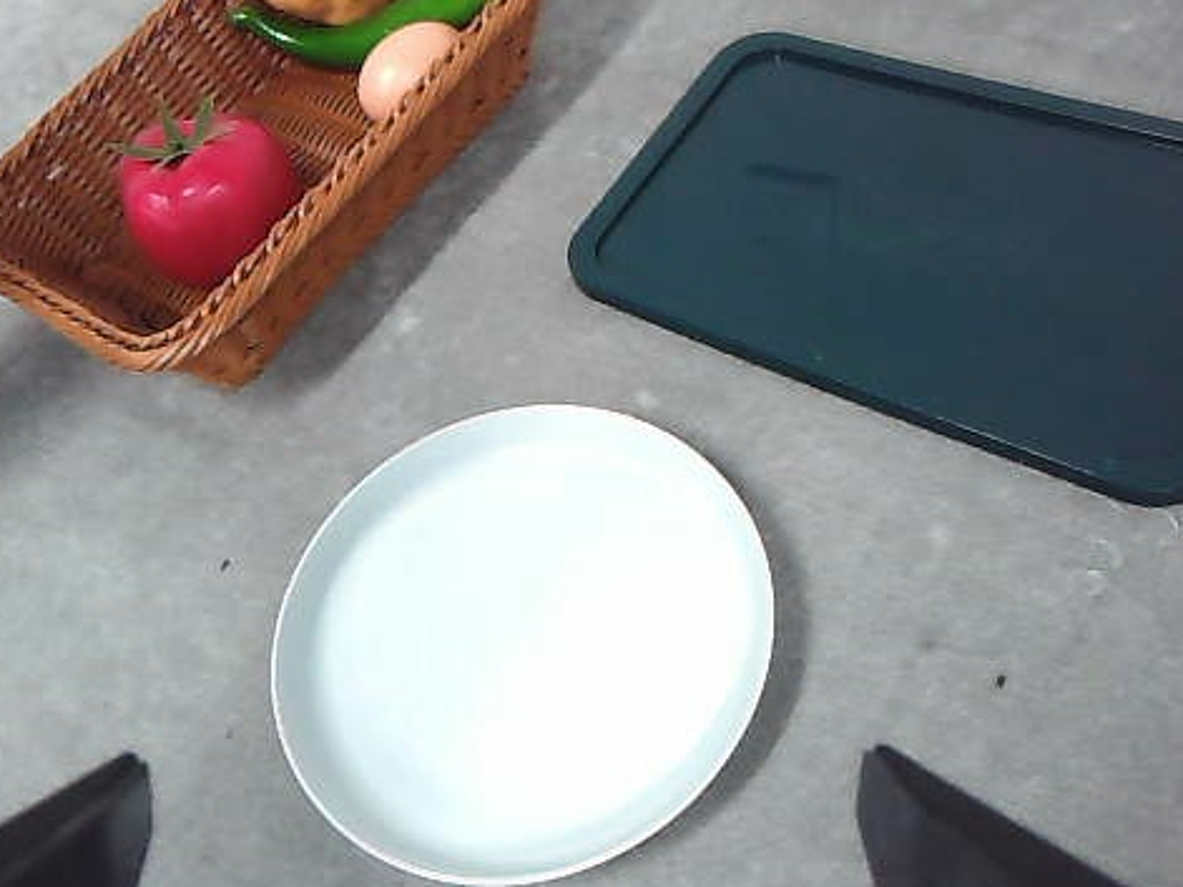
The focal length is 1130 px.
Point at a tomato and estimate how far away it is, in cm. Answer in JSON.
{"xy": [209, 179], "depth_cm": 49.7}
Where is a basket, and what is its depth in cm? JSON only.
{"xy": [41, 229], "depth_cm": 57.3}
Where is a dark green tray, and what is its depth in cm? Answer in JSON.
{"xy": [1041, 277], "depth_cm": 43.0}
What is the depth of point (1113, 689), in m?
0.353
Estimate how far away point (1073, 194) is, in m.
0.445
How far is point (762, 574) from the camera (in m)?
0.386
